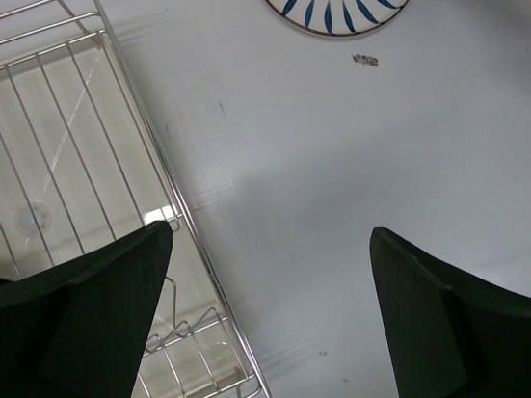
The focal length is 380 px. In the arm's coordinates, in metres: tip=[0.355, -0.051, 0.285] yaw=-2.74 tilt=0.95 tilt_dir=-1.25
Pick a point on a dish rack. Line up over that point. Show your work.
Dish rack: at (72, 170)
Going straight down, the gripper lands at: (253, 215)
Error right in the image ≈ -0.183 m
Error up in the image ≈ 0.046 m
Image right, in the arm's axes = (cos(yaw), sin(yaw)) = (cos(-2.74), sin(-2.74)) = (-0.920, -0.391)
Image up, in the arm's axes = (-sin(yaw), cos(yaw)) = (0.391, -0.920)
Move = error right × image right + error up × image up = -0.183 × (-0.920, -0.391) + 0.046 × (0.391, -0.920) = (0.186, 0.029) m
New position = tip + move = (0.355, -0.051) + (0.186, 0.029) = (0.541, -0.022) m
Length of the move = √(0.186² + 0.029²) = 0.188 m
Lined up before moving (within 0.02 m)? 0.188 ≥ 0.02, so no
